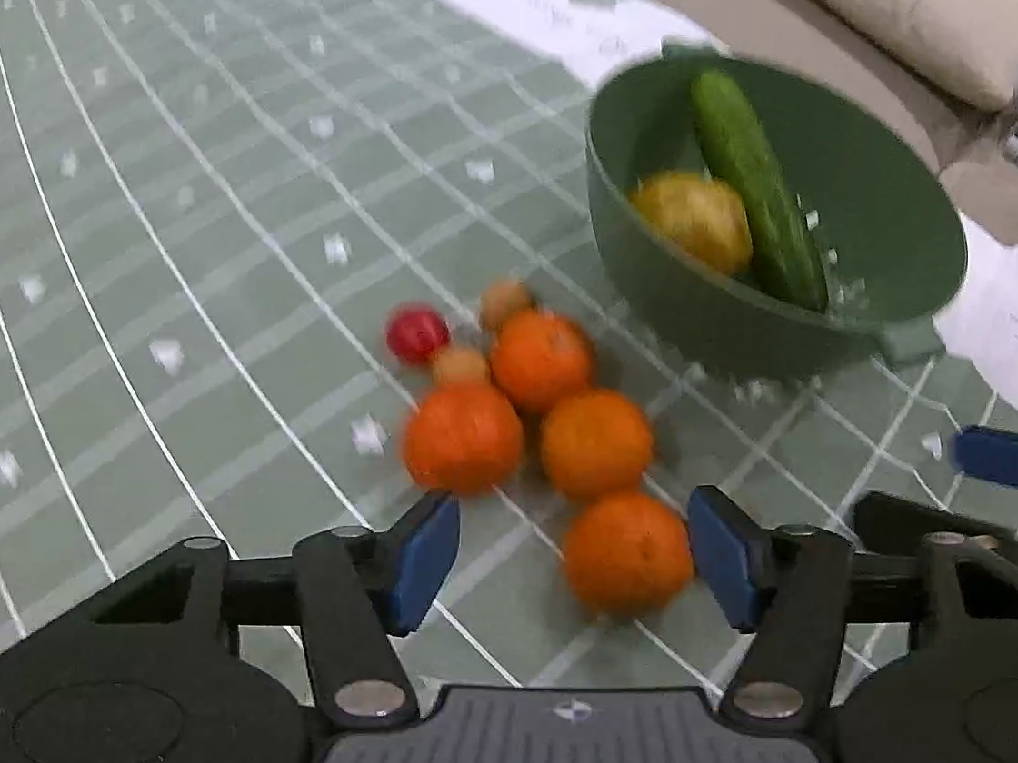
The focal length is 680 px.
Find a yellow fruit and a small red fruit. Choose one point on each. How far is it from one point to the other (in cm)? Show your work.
Yellow fruit: pixel (696, 221), depth ≈ 29.1 cm
Small red fruit: pixel (416, 334), depth ≈ 27.8 cm
Gap across the image ≈ 12.9 cm
Depth gap = 29.1 - 27.8 = 1.3 cm
Distance = √(gap across the image² + depth gap²) = √(12.9² + 1.3²) = 13.0 cm
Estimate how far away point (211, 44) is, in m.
0.42
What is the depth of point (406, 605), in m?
0.10
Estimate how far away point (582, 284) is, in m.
0.33
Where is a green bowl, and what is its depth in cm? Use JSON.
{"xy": [714, 330], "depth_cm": 26.4}
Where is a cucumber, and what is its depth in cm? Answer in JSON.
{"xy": [760, 189], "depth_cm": 32.3}
